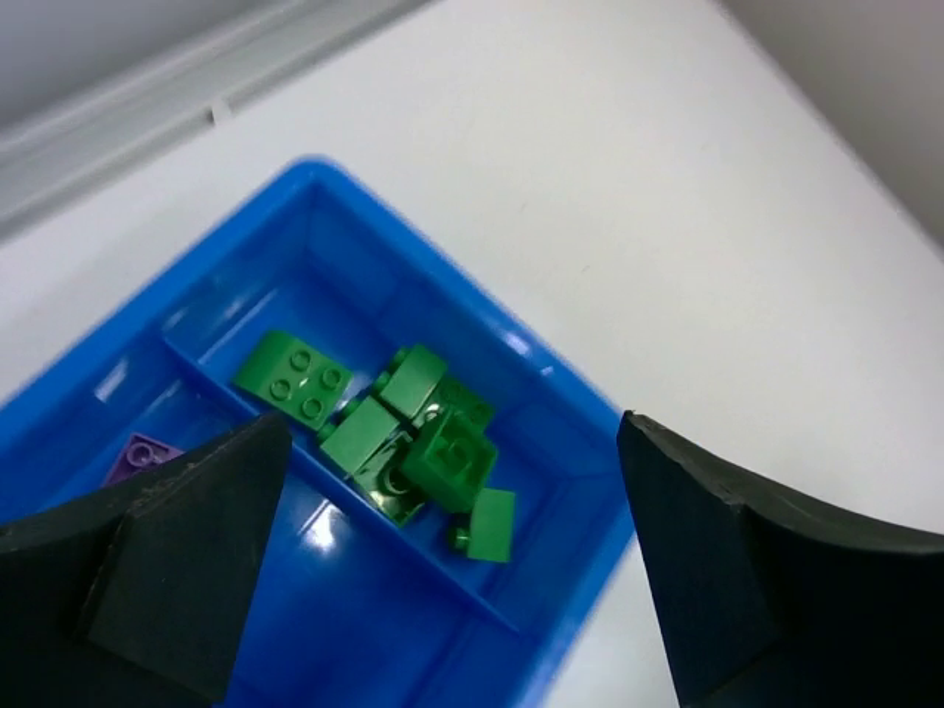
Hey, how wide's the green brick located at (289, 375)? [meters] Width-wise, the green brick located at (289, 375) comes in at 0.031m.
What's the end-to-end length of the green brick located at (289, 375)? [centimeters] Measured end to end, the green brick located at (289, 375) is approximately 4.5cm.
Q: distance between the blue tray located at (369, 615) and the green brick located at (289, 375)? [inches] The direct distance between the blue tray located at (369, 615) and the green brick located at (289, 375) works out to 4.6in.
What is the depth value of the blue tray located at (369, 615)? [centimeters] From the lens, the blue tray located at (369, 615) is about 26.3cm away.
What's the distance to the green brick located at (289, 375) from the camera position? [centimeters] From where the picture was taken, the green brick located at (289, 375) is about 26.1cm away.
